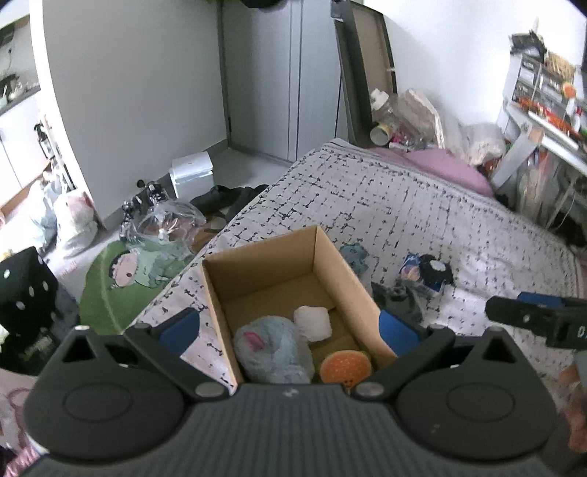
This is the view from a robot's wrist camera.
[INFO] camera-to-point at column 258, row 167 distance (cm): 149.6
[INFO] the point at column 280, row 203 camera distance (cm): 51.1
[INFO] viewer distance to the point at column 473, row 168 (cm): 62.8
[INFO] the point at column 109, row 294/the point at column 441, row 225 farther from lens: point at column 109, row 294
